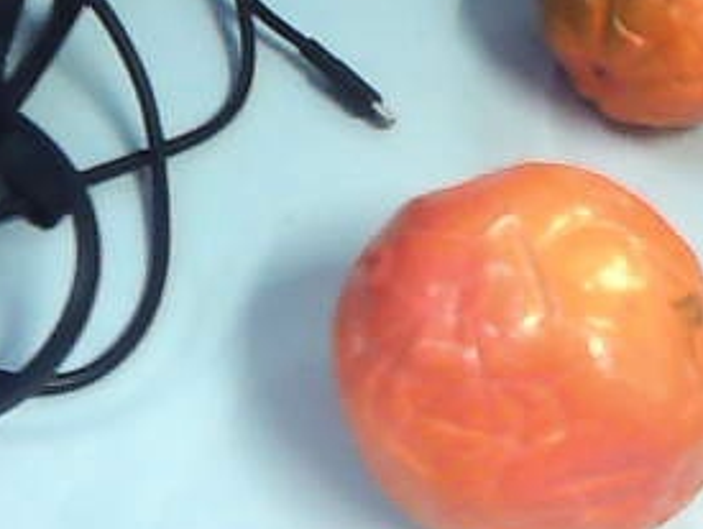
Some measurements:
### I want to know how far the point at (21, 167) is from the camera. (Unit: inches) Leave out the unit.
10

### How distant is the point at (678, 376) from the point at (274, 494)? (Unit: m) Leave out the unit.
0.09

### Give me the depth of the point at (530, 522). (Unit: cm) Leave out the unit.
21

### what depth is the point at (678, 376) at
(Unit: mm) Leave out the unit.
203

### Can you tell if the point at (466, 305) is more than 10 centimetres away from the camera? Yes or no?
yes

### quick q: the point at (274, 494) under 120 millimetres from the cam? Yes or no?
no

